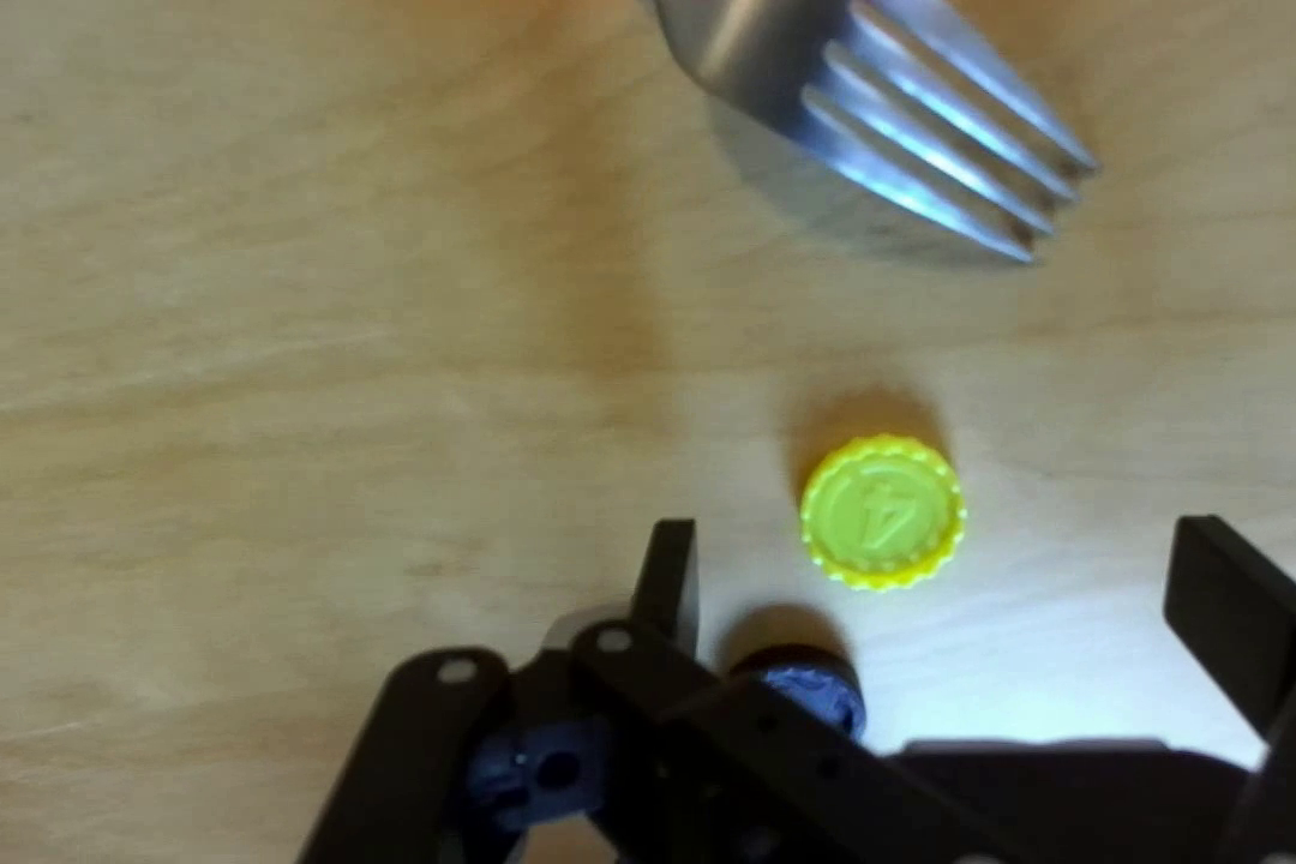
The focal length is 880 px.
In this image, which is closer: the yellow disc near <881, 514> or the fork near <887, 108>?
A. the fork
B. the yellow disc

A

gripper aperture needed for the yellow disc near <881, 514>?
A. 0.4 inches
B. 1.2 inches
C. 0.7 inches
D. 0.2 inches

B

